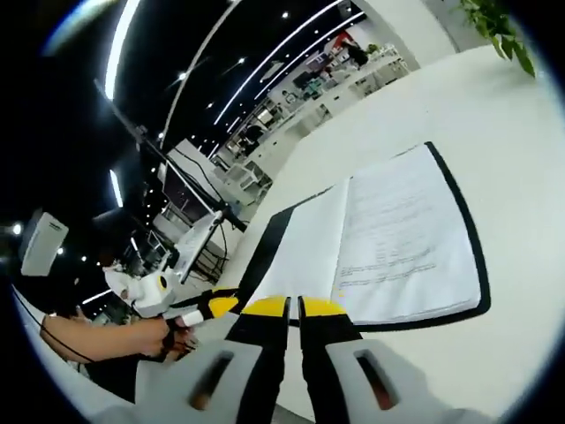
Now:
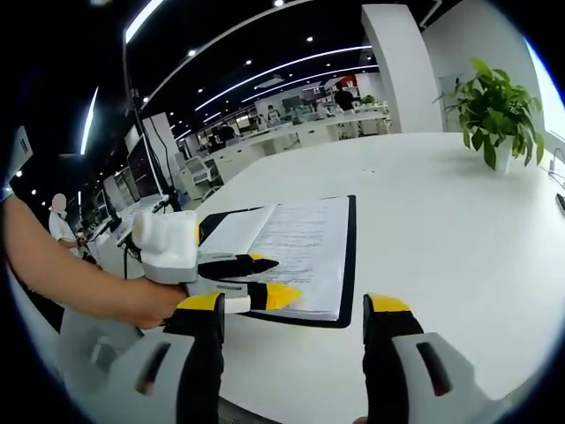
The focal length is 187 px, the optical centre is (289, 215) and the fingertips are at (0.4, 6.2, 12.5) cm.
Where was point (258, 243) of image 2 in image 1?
[348, 232]
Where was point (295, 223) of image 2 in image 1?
[381, 194]
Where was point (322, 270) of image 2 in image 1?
[446, 245]
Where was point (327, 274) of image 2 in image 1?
[454, 248]
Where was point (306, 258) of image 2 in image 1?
[419, 234]
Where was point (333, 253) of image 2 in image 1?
[449, 217]
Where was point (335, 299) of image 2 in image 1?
[472, 280]
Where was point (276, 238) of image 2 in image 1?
[368, 218]
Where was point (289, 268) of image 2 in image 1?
[402, 254]
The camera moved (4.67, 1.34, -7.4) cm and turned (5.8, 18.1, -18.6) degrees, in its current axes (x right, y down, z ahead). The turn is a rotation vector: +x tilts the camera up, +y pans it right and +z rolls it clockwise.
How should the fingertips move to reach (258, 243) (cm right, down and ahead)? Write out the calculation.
Same point in image 1: (348, 232)
Lens distortion: too large to triangulate
Estimated depth ≈ 36.7 cm
Right of the camera ≈ -6.3 cm
Down from the camera ≈ 5.5 cm
From the fingertips = (right, down, depth) − fingertips = (-6.3, 5.5, 36.7) − (0.4, 6.2, 12.5) = (-6.7, -0.7, 24.2) cm
Between the fingers? no
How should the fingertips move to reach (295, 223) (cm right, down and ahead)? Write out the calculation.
Same point in image 1: (381, 194)
Lens distortion: too large to triangulate
Estimated depth ≈ 38.5 cm
Right of the camera = (x − centre x) × depth ÷ focal length = (295 − 289) × 38.5 ÷ 187 = 1.2 cm
Down from the camera = (y − centre y) × depth ÷ focal length = (223 − 215) × 38.5 ÷ 187 = 1.6 cm
From the fingertips = (right, down, depth) − fingertips = (1.2, 1.6, 38.5) − (0.4, 6.2, 12.5) = (0.8, -4.6, 26.0) cm
Between the fingers? no
